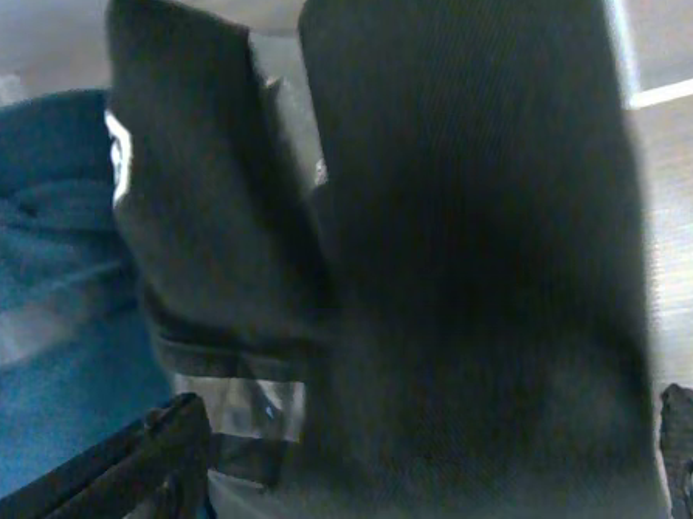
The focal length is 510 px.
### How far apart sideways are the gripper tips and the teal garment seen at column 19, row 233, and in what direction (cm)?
Left: 10.1 cm

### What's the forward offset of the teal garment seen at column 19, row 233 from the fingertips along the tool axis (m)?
0.044 m

